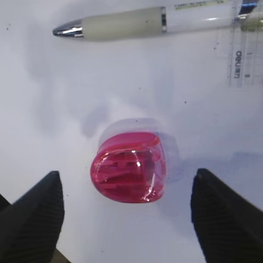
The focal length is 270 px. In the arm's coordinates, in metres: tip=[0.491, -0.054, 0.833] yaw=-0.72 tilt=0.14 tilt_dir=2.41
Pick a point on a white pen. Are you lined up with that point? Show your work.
White pen: pixel (144, 22)
Where the gripper would land: (130, 153)
Error right in the picture ≈ 0.004 m
Error up in the picture ≈ 0.064 m
Picture right, in the arm's axes = (cos(yaw), sin(yaw)) = (cos(-0.72), sin(-0.72)) = (0.752, -0.659)
Picture up, in the arm's axes = (-sin(yaw), cos(yaw)) = (0.659, 0.752)
Move = error right · picture right + error up · picture up = 0.004 · (0.752, -0.659) + 0.064 · (0.659, 0.752) = (0.045, 0.045) m
New position = tip + move = (0.491, -0.054) + (0.045, 0.045) = (0.536, -0.009) m
Length of the move = √(0.045² + 0.045²) = 0.064 m
Lined up (within 0.02 m)? 0.064 ≥ 0.02, so no
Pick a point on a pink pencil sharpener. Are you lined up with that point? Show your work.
Pink pencil sharpener: pixel (130, 166)
Where the gripper would land: (130, 153)
Error right in the picture ≈ 0.000 m
Error up in the picture ≈ -0.008 m
Picture right, in the arm's axes = (cos(yaw), sin(yaw)) = (cos(-0.72), sin(-0.72)) = (0.752, -0.659)
Picture up, in the arm's axes = (-sin(yaw), cos(yaw)) = (0.659, 0.752)
Move = error right · picture right + error up · picture up = 0.000 · (0.752, -0.659) + (-0.008) · (0.659, 0.752) = (-0.005, -0.006) m
New position = tip + move = (0.491, -0.054) + (-0.005, -0.006) = (0.486, -0.060) m
Length of the move = √((-0.005)² + (-0.006)²) = 0.008 m
Lined up (within 0.02 m)? 0.008 < 0.02, so yes
